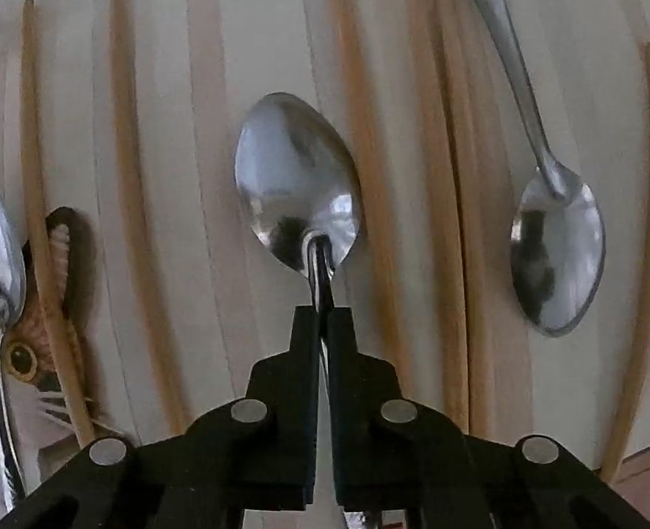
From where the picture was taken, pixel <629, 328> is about 138 millimetres away.
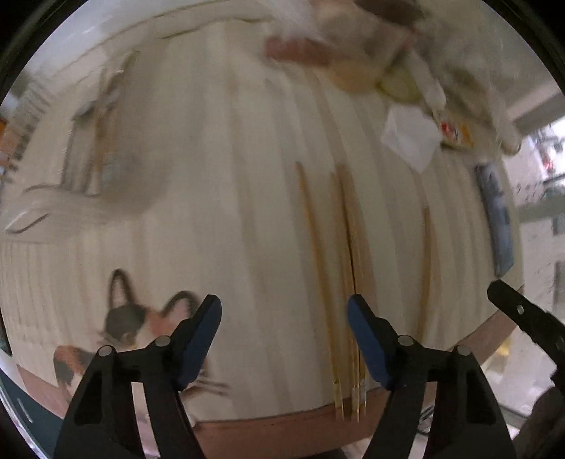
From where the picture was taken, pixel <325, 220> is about 174 millimetres away.
